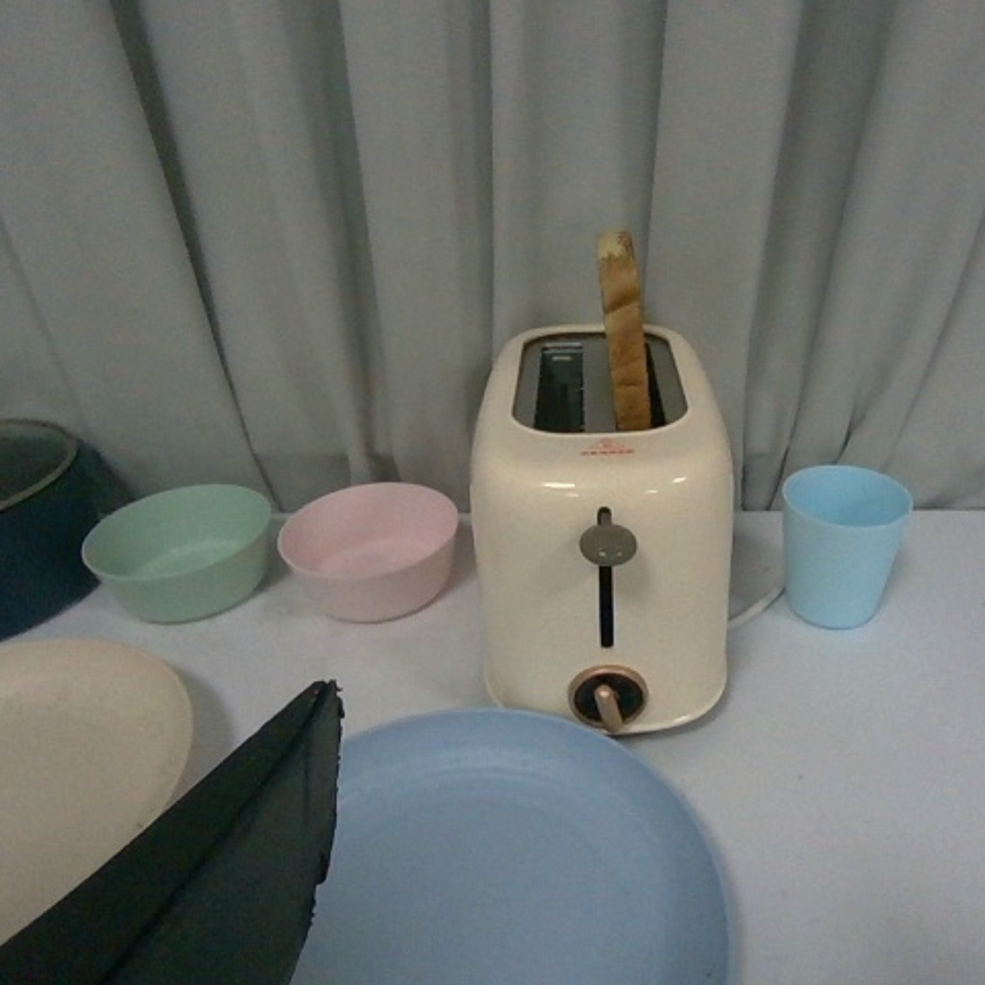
<question>Does hugging the right side of the frame give more or less clearance from the blue cup than hugging the left side?</question>
<answer>Less.</answer>
<question>Suppose a hand presses on the camera-view left side of the blue cup and shoves it sideways; will the blue cup go away from the gripper or toward the gripper?</question>
<answer>Away from the gripper.</answer>
<question>To drag the cream plate at pixel x=52, y=739 toward the middle of the image, which side of it do you hold, right or left?</question>
<answer>Right.</answer>
